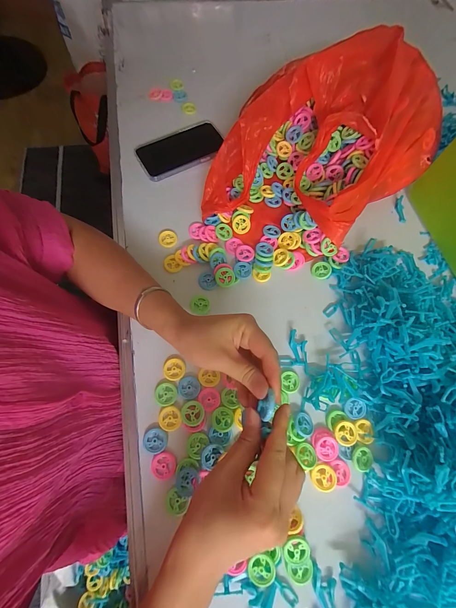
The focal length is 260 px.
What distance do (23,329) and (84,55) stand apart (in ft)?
4.221

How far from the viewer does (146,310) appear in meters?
0.304

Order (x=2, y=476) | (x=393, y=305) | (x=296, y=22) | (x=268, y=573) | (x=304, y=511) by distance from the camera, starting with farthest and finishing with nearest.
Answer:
1. (x=296, y=22)
2. (x=393, y=305)
3. (x=304, y=511)
4. (x=268, y=573)
5. (x=2, y=476)

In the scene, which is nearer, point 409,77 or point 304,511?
point 304,511

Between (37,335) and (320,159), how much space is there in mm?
491

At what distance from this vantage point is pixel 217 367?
0.257 metres

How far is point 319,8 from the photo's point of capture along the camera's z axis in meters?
0.733

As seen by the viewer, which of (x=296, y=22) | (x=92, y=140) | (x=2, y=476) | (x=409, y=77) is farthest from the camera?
(x=92, y=140)

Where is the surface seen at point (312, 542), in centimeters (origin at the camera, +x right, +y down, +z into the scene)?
(9.8, 27.7, 30.5)

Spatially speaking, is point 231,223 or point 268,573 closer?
point 268,573

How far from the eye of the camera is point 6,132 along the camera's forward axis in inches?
56.45

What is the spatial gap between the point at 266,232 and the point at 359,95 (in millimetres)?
270

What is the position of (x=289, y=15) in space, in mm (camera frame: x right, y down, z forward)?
(174, -821, 746)

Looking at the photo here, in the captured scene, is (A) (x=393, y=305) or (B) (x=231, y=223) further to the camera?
(B) (x=231, y=223)

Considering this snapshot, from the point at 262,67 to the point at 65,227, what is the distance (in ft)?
3.319

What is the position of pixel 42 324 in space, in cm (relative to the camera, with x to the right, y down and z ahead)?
(-18.9, 2.1, 26.7)

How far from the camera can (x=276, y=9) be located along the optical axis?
723 millimetres

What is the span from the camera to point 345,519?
0.312 m

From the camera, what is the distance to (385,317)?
0.348 meters

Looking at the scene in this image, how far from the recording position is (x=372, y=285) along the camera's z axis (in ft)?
1.274

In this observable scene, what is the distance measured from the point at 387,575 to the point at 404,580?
1.5 centimetres

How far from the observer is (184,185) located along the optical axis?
512 mm

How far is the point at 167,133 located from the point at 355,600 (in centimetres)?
72.7
